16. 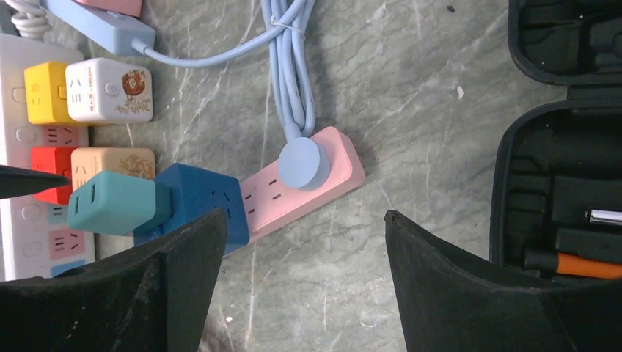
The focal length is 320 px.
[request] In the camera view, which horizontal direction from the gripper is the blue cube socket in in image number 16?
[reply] left
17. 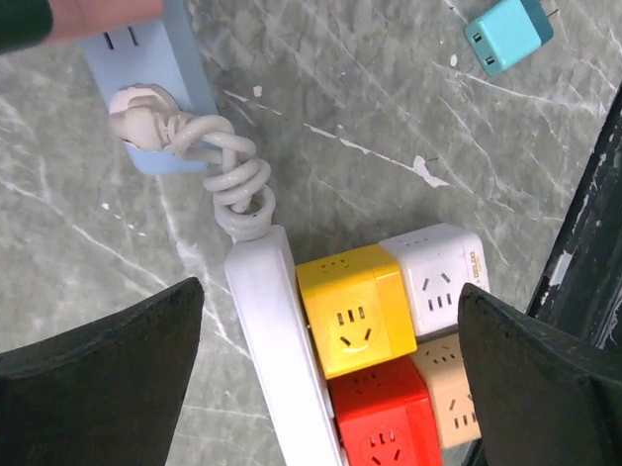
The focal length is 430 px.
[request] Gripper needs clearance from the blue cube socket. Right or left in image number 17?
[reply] left
